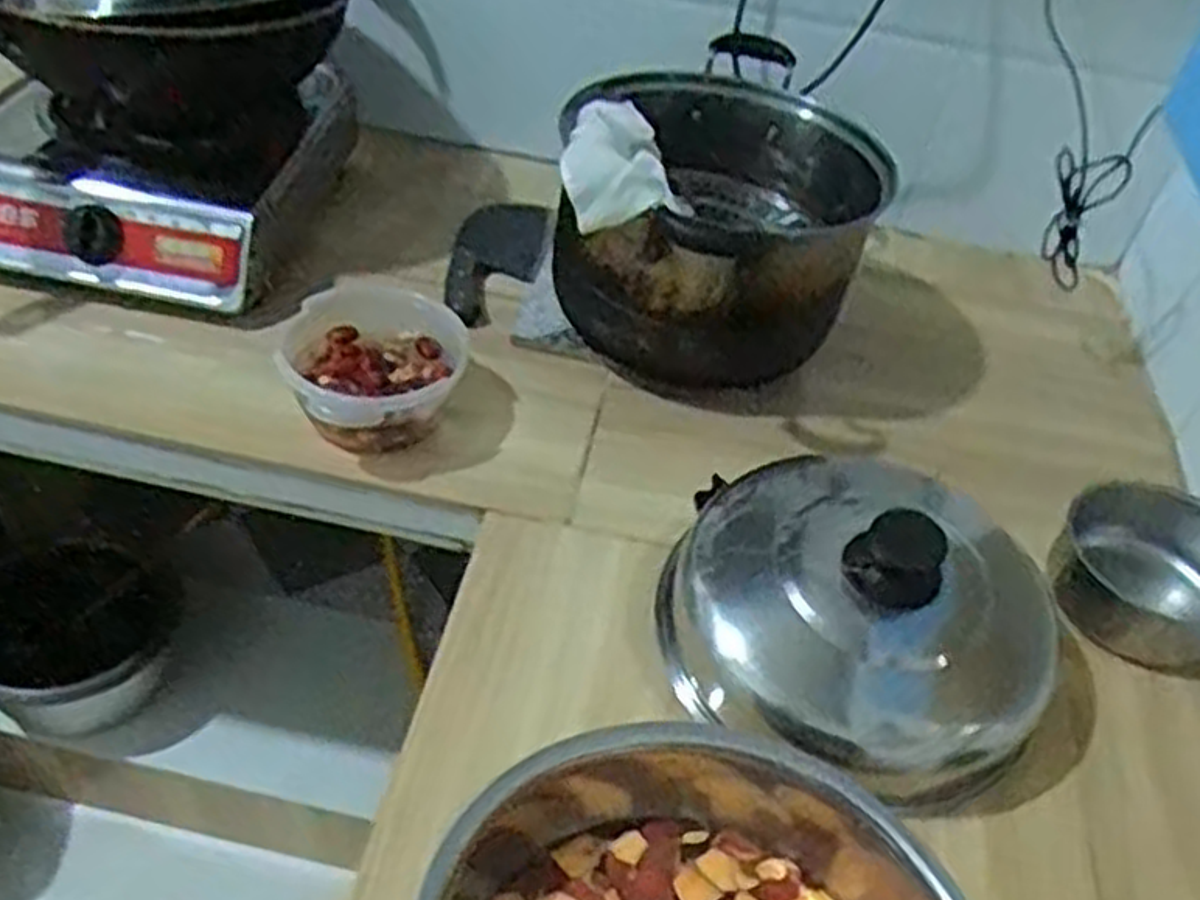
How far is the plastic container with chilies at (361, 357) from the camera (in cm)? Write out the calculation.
Edges: (275, 359), (470, 359)
Physical size ≈ 15.6 cm
Size in pixels = 470 - 275 = 195 px
Focal length ≈ 1060 px
Distance = focal length · physical size / size in pixels = 1060 · 15.6 / 195 = 84.8 cm
